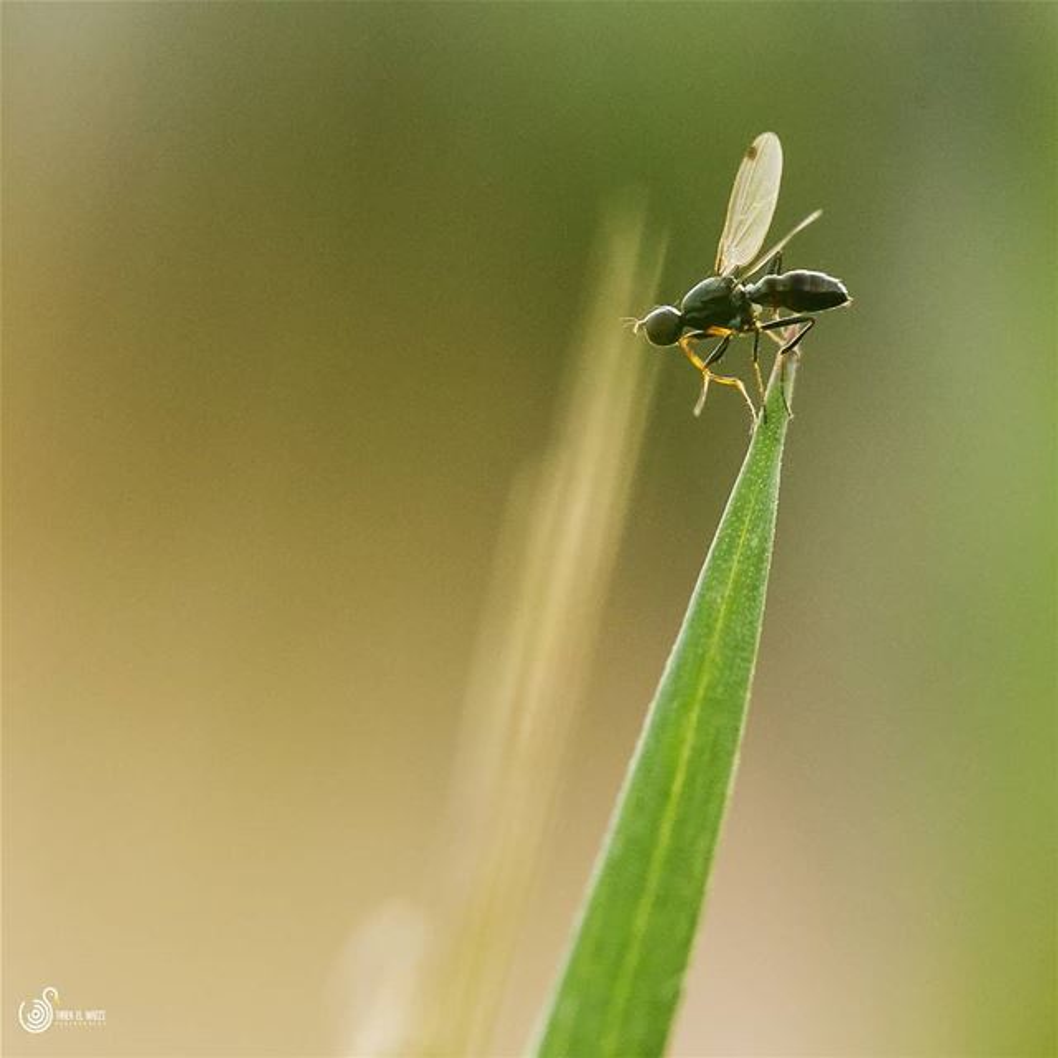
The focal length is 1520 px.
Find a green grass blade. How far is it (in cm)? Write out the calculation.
Position in the image: (675, 789)
Endpoints: (600, 1052), (789, 367)
Size in pixels = √((789 - 600)² + (1052 - 367)²) = 711 px
Physical size ≈ 1.3 cm
Distance from the camera = focal length × physical size / size in pixels = 1520 × 1.3 / 711 = 2.8 cm
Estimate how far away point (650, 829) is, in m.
0.028
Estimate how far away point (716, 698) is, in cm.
2.8
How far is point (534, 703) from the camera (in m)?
0.033
